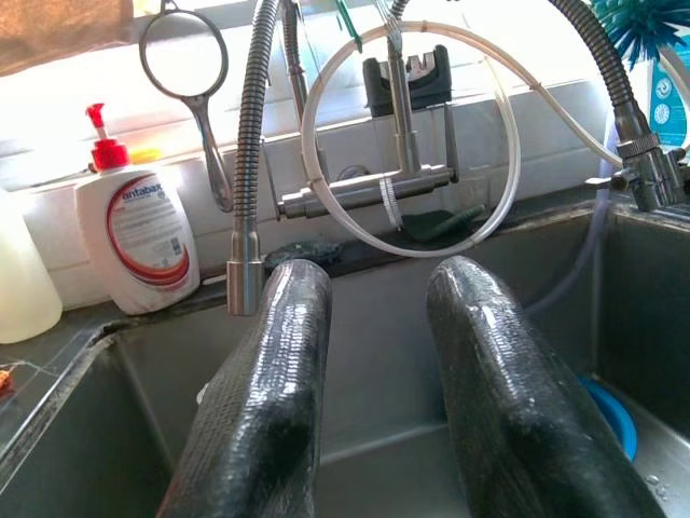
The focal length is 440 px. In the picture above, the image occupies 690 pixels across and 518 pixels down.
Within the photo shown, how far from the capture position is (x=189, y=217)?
458mm

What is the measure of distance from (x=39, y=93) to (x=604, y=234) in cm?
64.4

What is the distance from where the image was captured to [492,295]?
7.6cm

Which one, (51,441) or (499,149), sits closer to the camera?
(51,441)

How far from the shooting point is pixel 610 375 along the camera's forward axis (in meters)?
0.509

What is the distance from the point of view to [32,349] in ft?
1.283

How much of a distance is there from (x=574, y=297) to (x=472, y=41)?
309mm

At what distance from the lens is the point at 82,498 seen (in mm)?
297

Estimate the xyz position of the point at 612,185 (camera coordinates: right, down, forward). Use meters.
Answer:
(0.188, -0.052, 0.303)

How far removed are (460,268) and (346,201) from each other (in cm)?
34.2

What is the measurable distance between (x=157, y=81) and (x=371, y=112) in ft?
0.717

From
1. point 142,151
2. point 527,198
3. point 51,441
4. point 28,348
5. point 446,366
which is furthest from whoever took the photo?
point 527,198

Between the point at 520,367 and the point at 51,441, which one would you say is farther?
the point at 51,441

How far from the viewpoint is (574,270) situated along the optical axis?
19.30 inches

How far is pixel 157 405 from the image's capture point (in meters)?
0.429

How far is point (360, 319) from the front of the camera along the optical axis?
1.487 ft

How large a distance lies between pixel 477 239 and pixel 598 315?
19.6 cm

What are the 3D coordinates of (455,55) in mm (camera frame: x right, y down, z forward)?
(121, -231, 485)

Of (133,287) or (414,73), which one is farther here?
(414,73)

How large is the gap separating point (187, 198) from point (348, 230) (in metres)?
0.181

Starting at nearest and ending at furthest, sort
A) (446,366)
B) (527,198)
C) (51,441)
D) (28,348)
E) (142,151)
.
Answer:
1. (446,366)
2. (51,441)
3. (28,348)
4. (142,151)
5. (527,198)

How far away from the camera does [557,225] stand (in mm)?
467

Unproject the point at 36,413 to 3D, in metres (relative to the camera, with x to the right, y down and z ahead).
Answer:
(-0.216, 0.108, 0.292)
